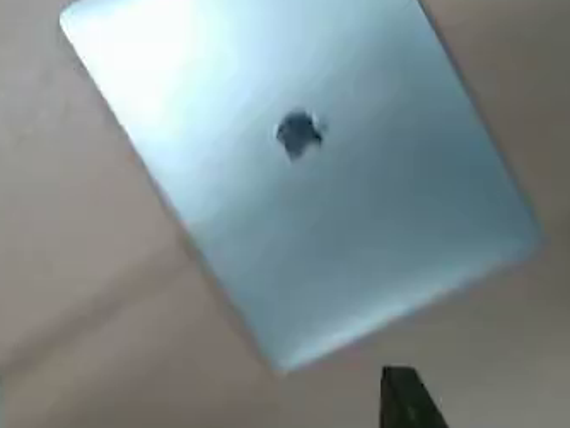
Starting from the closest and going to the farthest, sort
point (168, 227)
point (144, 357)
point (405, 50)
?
point (405, 50), point (168, 227), point (144, 357)

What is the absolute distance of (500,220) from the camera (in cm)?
48.8

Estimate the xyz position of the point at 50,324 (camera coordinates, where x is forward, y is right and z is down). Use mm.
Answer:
(510, -183, 87)

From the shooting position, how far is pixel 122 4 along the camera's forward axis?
0.44 m

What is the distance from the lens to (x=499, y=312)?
511mm

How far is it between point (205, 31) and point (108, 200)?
14.3 centimetres

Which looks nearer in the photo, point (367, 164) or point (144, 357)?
point (367, 164)

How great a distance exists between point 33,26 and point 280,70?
177mm

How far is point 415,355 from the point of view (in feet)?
1.71

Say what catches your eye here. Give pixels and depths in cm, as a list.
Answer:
- laptop (302, 111): 46.3 cm

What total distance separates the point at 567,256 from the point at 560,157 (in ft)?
0.24

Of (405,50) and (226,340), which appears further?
(226,340)

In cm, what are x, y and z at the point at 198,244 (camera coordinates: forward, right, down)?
(49.2, -6.5, 2.2)

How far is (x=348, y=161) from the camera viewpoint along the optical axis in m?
0.47

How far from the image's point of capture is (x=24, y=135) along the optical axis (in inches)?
18.33

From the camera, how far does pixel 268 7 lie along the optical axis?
1.448ft

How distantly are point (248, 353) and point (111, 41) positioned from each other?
25.6 centimetres

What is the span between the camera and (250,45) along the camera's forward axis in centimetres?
44.9
